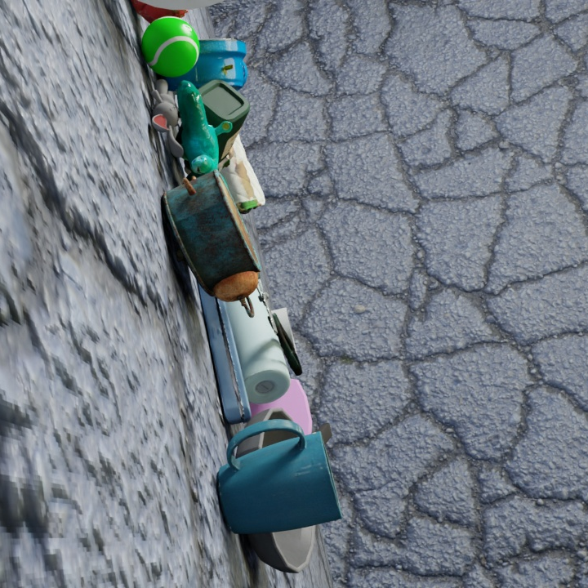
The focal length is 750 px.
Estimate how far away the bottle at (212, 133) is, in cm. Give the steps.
Edge pixels: (211, 81), (211, 172)
Physical size: about 11.3 cm
Size in pixels = 172 - 81 = 91 px
Distance from the camera = focal length * physical size / size in pixels = 750 * 11.3 / 91 = 93.1 cm
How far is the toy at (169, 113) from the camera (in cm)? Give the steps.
Edge pixels: (162, 78), (173, 156)
Physical size: about 8.5 cm
Size in pixels = sqrt((173 - 162)^2 + (156 - 78)^2) = 79 px
Distance from the camera = focal length * physical size / size in pixels = 750 * 8.5 / 79 = 80.7 cm
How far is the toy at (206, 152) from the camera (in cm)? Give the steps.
Edge pixels: (223, 121), (202, 174)
Physical size: about 8.1 cm
Size in pixels = sqrt((223 - 202)^2 + (174 - 121)^2) = 57 px
Distance from the camera = focal length * physical size / size in pixels = 750 * 8.1 / 57 = 106.6 cm
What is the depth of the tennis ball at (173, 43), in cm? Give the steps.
Edge pixels: (170, 16), (170, 77)
Physical size: about 6.9 cm
Size in pixels = 77 - 16 = 61 px
Distance from the camera = focal length * physical size / size in pixels = 750 * 6.9 / 61 = 84.8 cm
